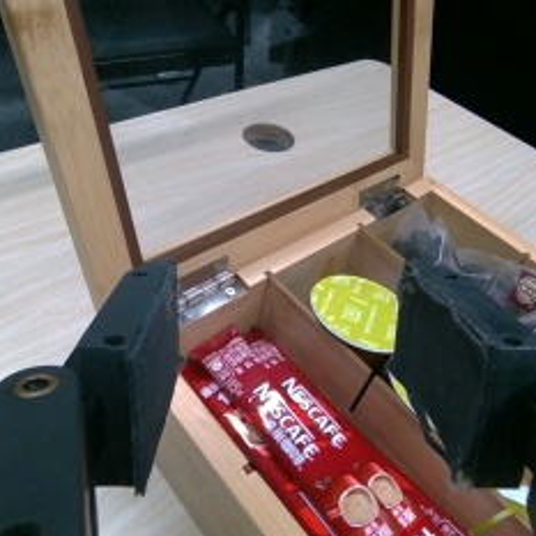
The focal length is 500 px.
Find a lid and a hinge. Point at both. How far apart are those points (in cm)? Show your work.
Lid: pixel (198, 171), depth ≈ 22.8 cm
Hinge: pixel (212, 284), depth ≈ 23.8 cm
Difference in the image plane ≈ 5.2 cm
Depth difference = 23.8 - 22.8 = 1.0 cm
Total distance = √(difference in the image plane² + depth difference²) = √(5.2² + 1.0²) = 5.3 cm
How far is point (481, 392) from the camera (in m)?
0.07
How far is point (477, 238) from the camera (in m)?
0.30
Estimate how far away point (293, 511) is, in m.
0.20
